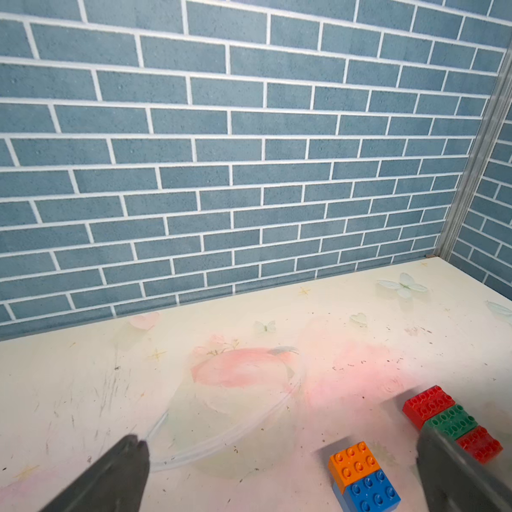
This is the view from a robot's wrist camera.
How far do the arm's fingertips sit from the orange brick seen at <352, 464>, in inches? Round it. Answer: 11 in
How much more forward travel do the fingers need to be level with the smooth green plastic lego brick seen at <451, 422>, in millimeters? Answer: 183 mm
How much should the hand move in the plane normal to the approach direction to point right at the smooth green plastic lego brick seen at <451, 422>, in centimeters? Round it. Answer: Right by 22 cm, down by 23 cm
